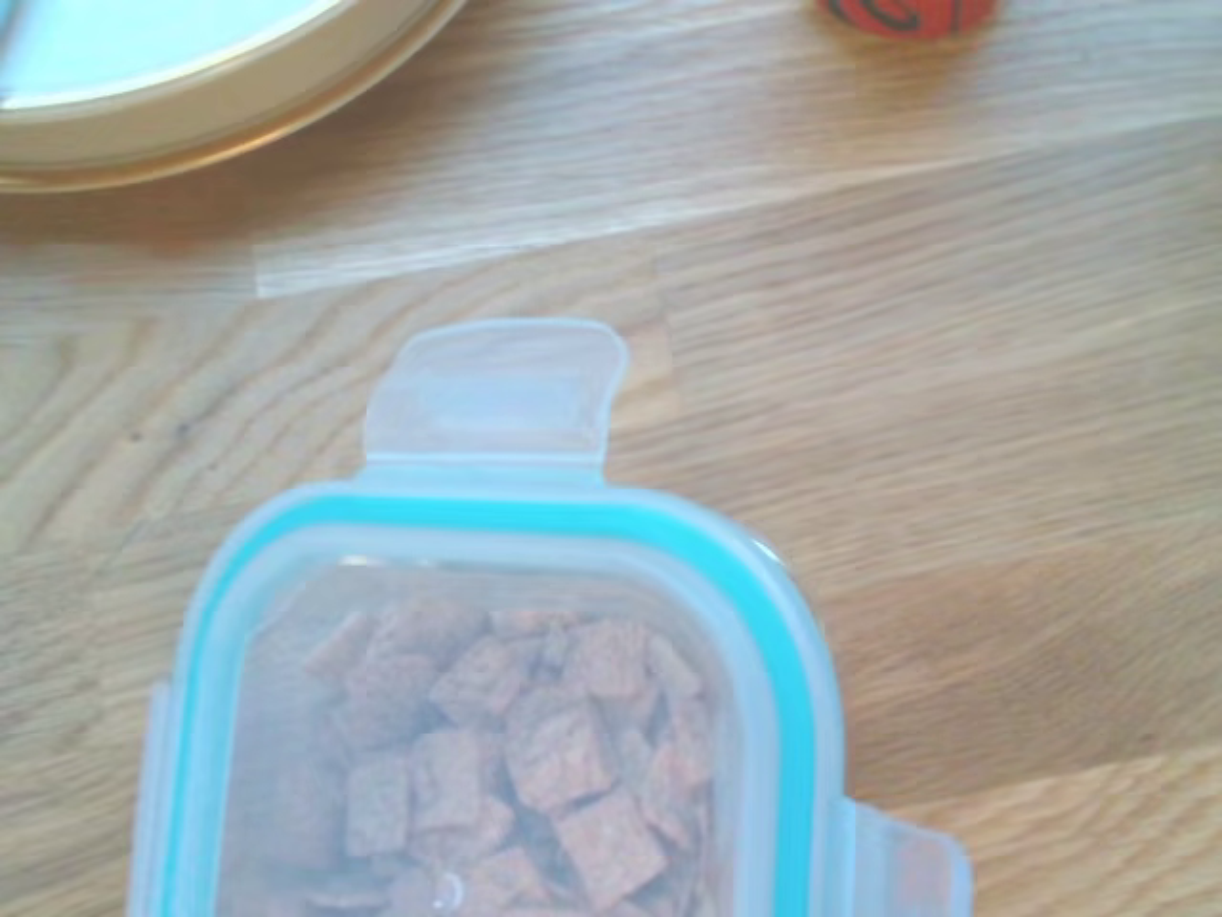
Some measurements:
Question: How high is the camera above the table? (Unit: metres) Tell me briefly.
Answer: The lens's height over the table is 0.281 m.

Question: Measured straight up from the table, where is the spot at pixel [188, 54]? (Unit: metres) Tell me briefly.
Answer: Measured up from the table, the spot at pixel [188, 54] is at 0.048 m.

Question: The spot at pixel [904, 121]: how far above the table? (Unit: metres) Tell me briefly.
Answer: Measured up from the table, the spot at pixel [904, 121] is at 0.000 m.

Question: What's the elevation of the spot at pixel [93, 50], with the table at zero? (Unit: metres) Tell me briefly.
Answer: The spot at pixel [93, 50] is 0.047 m above the table.

